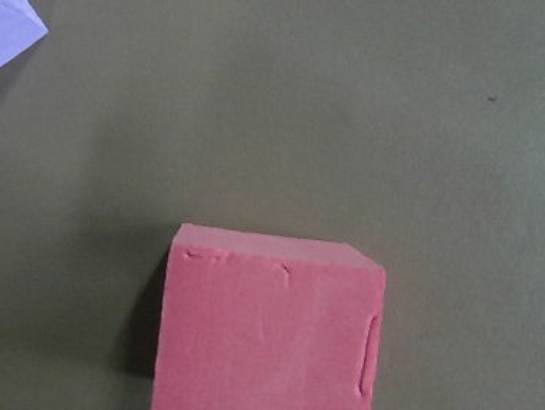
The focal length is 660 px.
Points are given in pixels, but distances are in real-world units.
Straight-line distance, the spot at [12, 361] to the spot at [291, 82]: 158 mm.
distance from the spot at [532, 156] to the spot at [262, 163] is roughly 108 mm
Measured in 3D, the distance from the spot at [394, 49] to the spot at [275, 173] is 69 mm.
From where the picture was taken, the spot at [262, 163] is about 266 mm away.
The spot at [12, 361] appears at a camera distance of 263 mm.
